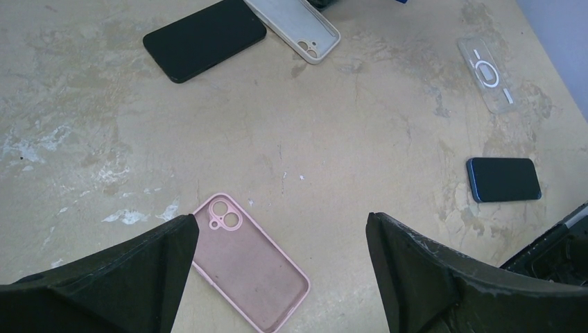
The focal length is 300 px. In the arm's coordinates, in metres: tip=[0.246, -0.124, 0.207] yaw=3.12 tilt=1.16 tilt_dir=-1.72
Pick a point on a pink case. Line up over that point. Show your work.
Pink case: at (249, 267)
Going straight down, the gripper lands at: (237, 244)
Gap right in the picture ~ 0.016 m
Gap up in the picture ~ -0.024 m
Picture right, in the arm's axes = (cos(yaw), sin(yaw)) = (cos(3.12), sin(3.12)) = (-1.000, 0.022)
Picture up, in the arm's axes = (-sin(yaw), cos(yaw)) = (-0.022, -1.000)
Move = gap right * picture right + gap up * picture up = 0.016 * (-1.000, 0.022) + (-0.024) * (-0.022, -1.000) = (-0.015, 0.024) m
New position = tip + move = (0.246, -0.124) + (-0.015, 0.024) = (0.231, -0.100) m
Length of the move = sqrt((-0.015)**2 + 0.024**2) = 0.028 m
Lined up already (within 0.02 m)? 0.028 >= 0.02, so no
